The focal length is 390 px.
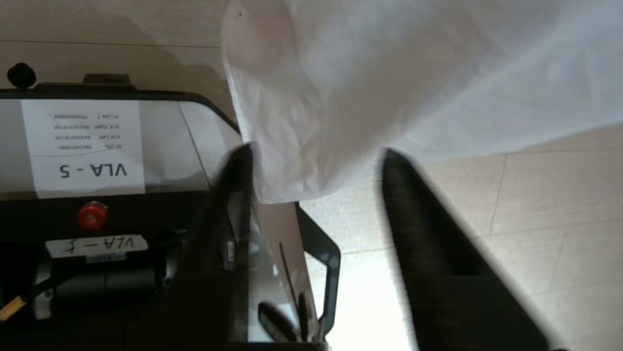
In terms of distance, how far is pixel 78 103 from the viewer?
1.182ft

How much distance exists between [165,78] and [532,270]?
1.033m

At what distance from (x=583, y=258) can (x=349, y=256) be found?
0.718 m

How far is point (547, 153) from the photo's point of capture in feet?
3.047

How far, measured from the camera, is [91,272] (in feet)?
1.484

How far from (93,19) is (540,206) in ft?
3.379

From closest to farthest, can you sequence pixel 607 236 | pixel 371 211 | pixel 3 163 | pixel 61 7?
pixel 3 163, pixel 61 7, pixel 371 211, pixel 607 236

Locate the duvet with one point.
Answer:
(418, 64)

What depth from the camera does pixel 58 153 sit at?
1.205 ft

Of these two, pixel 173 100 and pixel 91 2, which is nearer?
pixel 173 100

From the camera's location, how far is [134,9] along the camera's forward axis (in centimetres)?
55.8

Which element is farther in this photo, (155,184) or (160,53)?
(160,53)

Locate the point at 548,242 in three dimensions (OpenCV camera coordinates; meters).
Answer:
(0.618, 0.176, 1.046)

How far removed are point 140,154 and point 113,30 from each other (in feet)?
0.958

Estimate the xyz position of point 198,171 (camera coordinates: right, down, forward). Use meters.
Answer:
(-0.127, -0.005, 0.429)

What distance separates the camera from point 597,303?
47.99 inches

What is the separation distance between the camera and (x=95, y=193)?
1.290 feet

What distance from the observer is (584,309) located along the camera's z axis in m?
1.211
